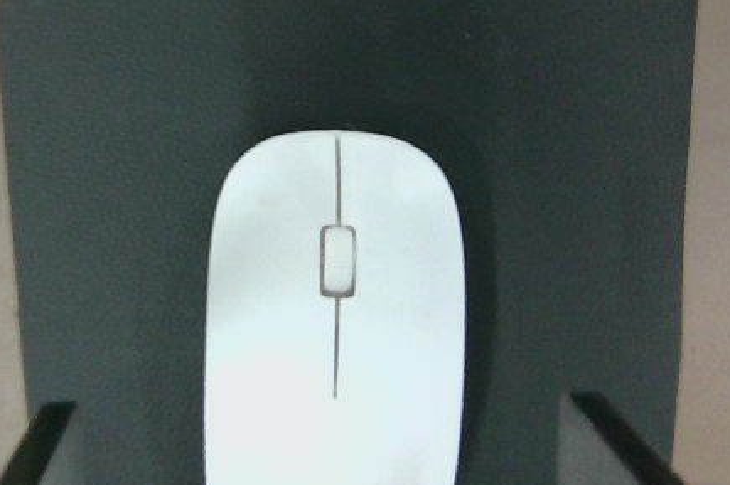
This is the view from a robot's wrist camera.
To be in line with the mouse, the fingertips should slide 5 millimeters right.
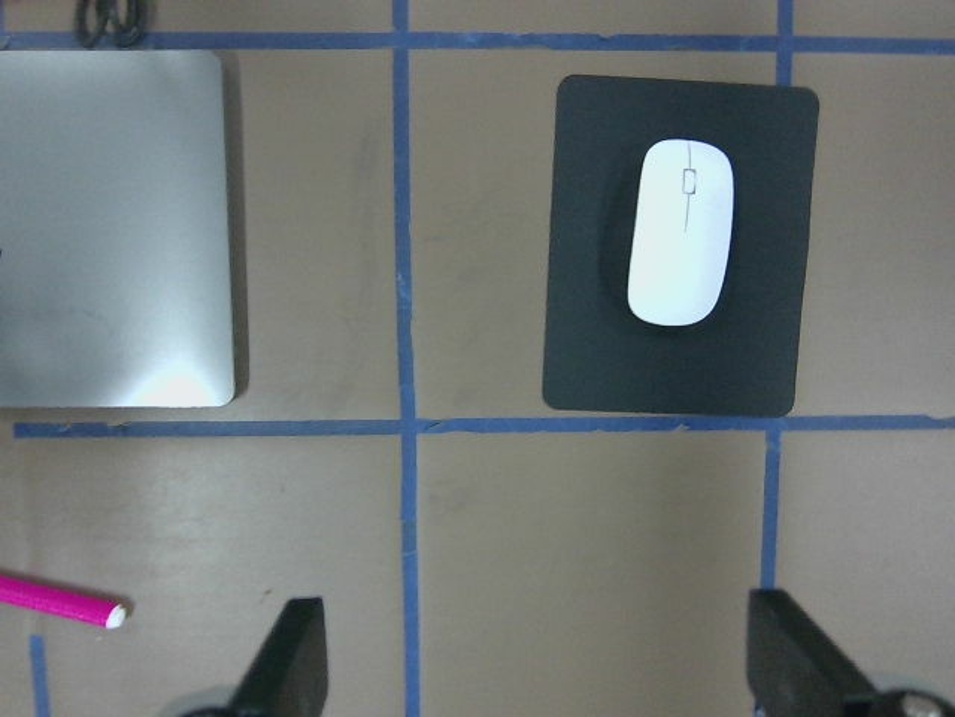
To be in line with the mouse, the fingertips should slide 109 millimeters right.
